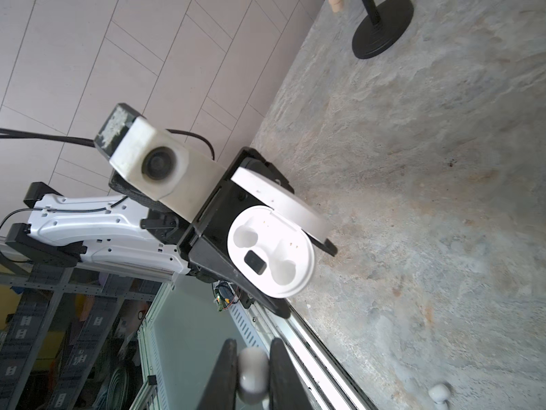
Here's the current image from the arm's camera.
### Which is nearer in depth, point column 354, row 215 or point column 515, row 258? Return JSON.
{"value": "point column 515, row 258"}

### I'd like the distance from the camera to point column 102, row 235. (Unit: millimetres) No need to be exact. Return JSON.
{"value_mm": 327}

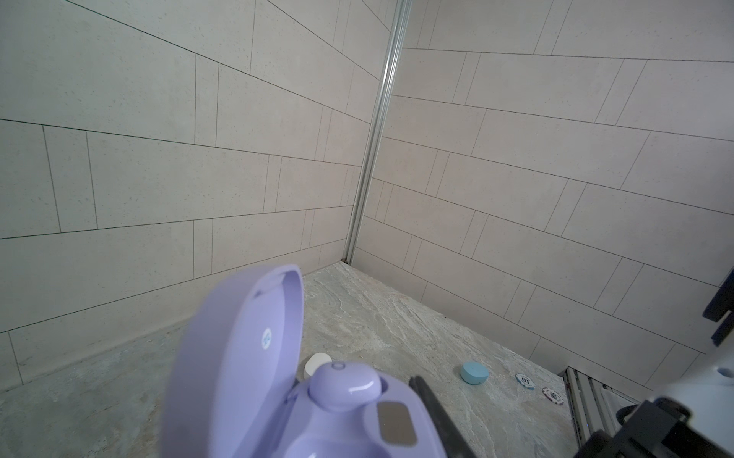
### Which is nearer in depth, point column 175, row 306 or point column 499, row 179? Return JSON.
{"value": "point column 175, row 306"}

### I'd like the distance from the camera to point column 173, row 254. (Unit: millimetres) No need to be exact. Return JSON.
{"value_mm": 492}

